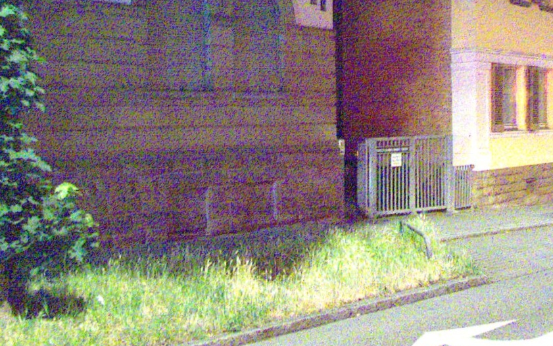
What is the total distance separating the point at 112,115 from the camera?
8463 mm

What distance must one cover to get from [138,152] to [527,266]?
210 inches

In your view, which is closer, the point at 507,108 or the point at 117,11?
the point at 117,11

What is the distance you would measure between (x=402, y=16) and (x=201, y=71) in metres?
8.08

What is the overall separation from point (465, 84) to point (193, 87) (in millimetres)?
7815

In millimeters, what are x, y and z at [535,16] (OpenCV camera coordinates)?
(6441, -3769, 16643)

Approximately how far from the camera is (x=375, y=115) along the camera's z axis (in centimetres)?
1697

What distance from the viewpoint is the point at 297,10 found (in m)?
10.8

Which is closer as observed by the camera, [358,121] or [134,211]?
[134,211]

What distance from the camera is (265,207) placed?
1056 cm

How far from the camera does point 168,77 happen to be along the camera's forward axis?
9248mm

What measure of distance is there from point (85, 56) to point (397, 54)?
9909 mm

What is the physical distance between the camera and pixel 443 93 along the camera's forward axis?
15543mm

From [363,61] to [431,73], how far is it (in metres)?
2.07

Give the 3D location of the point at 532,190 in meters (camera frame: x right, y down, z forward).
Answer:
(6.40, 0.40, 16.87)

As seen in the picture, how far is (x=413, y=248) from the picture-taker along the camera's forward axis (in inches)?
332

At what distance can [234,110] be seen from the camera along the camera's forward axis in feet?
32.5

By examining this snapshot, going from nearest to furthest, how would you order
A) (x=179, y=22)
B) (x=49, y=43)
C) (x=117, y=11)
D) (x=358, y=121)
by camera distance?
(x=49, y=43), (x=117, y=11), (x=179, y=22), (x=358, y=121)

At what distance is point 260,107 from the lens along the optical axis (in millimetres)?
10292

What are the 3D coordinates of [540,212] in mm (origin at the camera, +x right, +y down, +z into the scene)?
(5685, 805, 14591)

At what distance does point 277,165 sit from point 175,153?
1.99 m

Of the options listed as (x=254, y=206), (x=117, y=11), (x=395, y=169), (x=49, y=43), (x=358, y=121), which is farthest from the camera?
(x=358, y=121)

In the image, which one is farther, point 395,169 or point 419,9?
point 419,9
